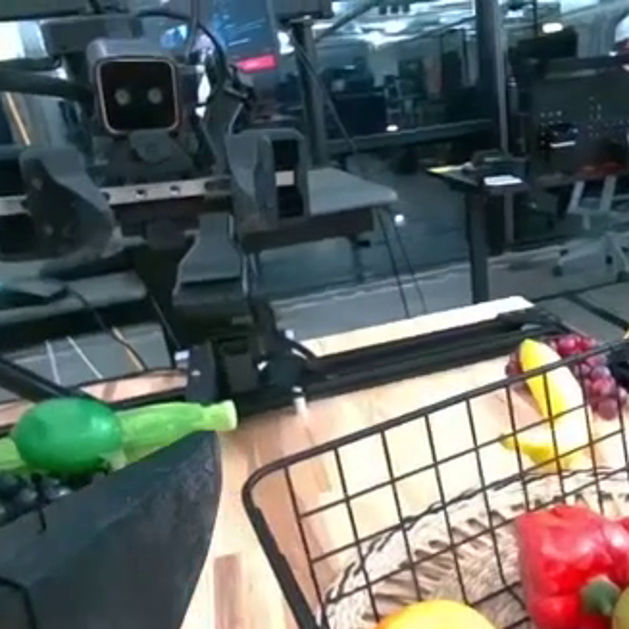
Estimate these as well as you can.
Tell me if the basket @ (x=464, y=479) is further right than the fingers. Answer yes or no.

yes

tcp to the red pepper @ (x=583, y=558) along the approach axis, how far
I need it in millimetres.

171 millimetres

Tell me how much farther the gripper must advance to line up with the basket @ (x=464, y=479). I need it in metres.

0.344 metres

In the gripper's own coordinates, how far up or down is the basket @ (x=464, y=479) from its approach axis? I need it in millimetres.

down 226 millimetres

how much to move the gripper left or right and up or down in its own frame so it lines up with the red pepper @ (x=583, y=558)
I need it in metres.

right 0.087 metres / down 0.163 metres

